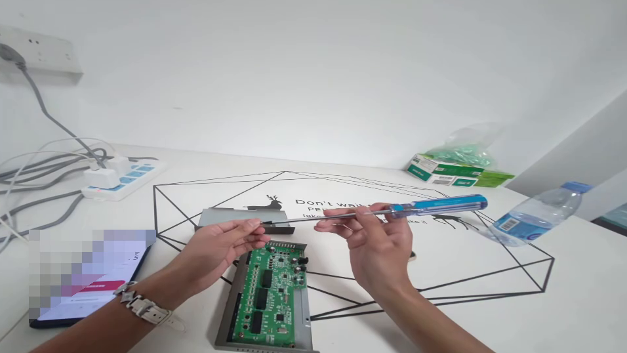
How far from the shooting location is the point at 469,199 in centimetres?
24.8

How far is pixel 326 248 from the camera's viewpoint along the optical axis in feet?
1.19

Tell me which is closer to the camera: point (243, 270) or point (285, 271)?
point (243, 270)

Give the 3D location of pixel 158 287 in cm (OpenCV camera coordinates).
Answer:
(-14.1, 13.4, 15.3)

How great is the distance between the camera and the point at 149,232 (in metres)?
0.28

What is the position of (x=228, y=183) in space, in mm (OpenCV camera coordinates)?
(-224, 24, 520)

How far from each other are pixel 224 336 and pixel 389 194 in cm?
61.6

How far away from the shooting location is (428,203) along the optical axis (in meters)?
0.24

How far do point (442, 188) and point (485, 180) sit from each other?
0.18 m

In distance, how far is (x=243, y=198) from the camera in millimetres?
470

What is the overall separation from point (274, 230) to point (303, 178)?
0.32 m

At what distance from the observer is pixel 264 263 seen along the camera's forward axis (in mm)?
288

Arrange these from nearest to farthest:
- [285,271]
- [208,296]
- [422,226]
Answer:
1. [208,296]
2. [285,271]
3. [422,226]

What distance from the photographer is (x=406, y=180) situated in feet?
2.74

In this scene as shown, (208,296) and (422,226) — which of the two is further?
(422,226)

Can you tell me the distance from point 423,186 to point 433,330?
688 millimetres

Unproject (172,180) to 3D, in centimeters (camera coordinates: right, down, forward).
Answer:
(-34.8, 1.1, 46.2)

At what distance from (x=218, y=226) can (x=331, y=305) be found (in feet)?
0.67

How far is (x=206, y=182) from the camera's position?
501mm

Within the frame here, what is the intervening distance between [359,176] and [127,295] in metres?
0.74

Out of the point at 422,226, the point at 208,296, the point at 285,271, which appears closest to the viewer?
the point at 208,296

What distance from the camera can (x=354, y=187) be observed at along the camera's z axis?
0.68m
